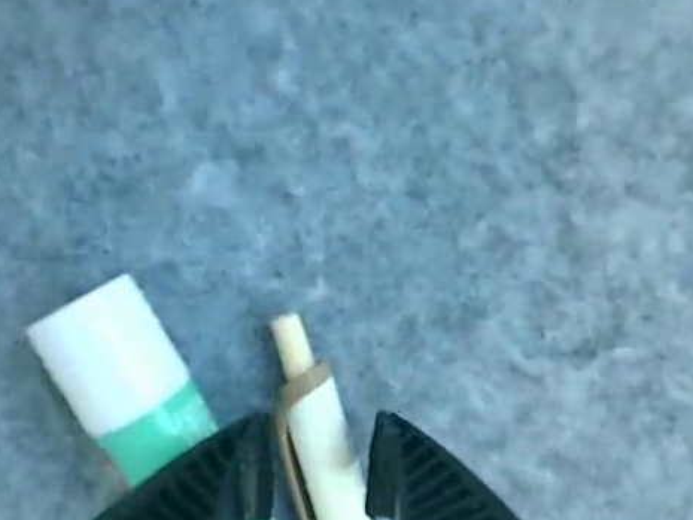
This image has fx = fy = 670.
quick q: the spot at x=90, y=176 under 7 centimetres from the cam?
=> no
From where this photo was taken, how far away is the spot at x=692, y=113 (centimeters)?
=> around 13.1 centimetres
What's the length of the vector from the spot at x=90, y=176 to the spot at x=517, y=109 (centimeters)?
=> around 7.9 centimetres
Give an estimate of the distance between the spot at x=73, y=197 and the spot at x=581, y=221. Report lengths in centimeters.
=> around 9.5 centimetres
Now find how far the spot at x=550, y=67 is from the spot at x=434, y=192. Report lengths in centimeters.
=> around 3.1 centimetres
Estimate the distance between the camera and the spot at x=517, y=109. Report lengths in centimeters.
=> around 12.8 centimetres
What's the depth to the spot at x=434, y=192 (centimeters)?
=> around 12.8 centimetres
